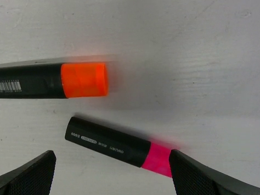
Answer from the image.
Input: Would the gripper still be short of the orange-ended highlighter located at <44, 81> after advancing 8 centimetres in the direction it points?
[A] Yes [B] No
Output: [B] No
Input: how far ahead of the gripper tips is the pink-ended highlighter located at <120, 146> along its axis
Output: 2.0 centimetres.
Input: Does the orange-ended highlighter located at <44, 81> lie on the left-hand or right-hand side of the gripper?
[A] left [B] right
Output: [A] left
